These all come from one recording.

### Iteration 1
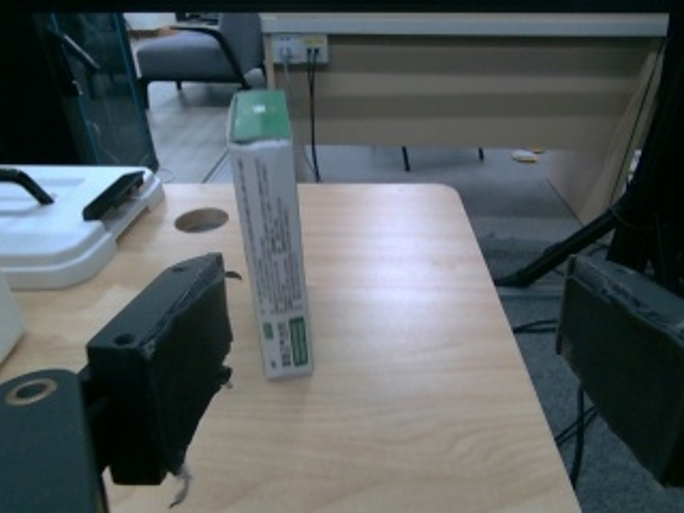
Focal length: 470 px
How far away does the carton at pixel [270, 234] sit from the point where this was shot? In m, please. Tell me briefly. 0.218 m or so.
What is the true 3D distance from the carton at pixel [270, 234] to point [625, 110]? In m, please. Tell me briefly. My estimate is 1.589 m.

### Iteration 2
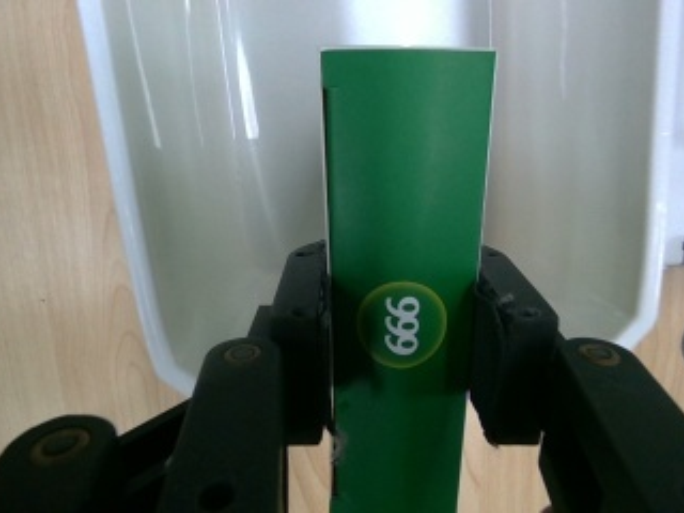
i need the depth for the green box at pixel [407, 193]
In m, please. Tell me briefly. 0.083 m from the camera.
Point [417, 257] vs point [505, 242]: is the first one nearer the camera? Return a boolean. True
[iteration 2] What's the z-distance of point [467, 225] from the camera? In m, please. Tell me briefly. 0.086 m, roughly.
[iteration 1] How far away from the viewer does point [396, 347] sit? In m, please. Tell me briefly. 0.290 m from the camera.
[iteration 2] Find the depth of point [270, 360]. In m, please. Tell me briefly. Approximately 0.072 m.
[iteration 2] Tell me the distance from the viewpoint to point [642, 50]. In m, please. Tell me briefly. Close to 0.149 m.
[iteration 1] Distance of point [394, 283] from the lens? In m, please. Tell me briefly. It's 0.348 m away.
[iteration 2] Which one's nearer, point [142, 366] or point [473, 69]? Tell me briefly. Point [473, 69] is closer.
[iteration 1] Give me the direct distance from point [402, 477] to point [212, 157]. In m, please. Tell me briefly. 2.314 m or so.
